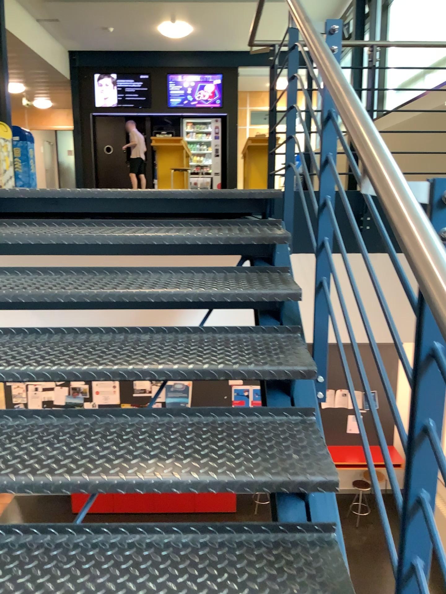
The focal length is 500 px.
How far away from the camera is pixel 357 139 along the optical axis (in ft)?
2.51

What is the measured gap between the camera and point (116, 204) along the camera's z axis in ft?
7.56

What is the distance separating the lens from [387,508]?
97 cm

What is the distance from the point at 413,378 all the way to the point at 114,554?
797 millimetres

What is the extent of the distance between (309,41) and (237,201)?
3.67 ft

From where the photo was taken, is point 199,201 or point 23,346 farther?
point 199,201

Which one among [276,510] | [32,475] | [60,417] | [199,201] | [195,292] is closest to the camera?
[32,475]

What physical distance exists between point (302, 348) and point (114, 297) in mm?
680

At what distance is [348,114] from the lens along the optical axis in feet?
2.79

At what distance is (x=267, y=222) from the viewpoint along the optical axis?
7.30 ft

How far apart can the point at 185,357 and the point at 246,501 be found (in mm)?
443

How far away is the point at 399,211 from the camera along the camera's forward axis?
24.7 inches

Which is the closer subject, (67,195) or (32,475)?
(32,475)

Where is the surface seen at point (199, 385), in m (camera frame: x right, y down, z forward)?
(-0.08, 0.35, 1.85)

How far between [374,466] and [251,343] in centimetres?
59

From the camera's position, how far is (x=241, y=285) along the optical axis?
1.76 m

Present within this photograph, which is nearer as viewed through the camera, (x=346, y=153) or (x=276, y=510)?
(x=276, y=510)

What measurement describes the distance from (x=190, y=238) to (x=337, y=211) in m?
0.74

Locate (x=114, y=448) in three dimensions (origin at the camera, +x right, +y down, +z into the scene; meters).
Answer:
(-0.29, 0.42, 1.31)

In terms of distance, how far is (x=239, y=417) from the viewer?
58.1 inches

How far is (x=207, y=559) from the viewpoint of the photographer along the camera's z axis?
1141 millimetres

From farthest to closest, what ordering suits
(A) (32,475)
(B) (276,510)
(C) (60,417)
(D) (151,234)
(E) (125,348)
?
(D) (151,234), (E) (125,348), (C) (60,417), (B) (276,510), (A) (32,475)

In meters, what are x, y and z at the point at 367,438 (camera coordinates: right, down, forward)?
(0.35, 0.35, 1.18)
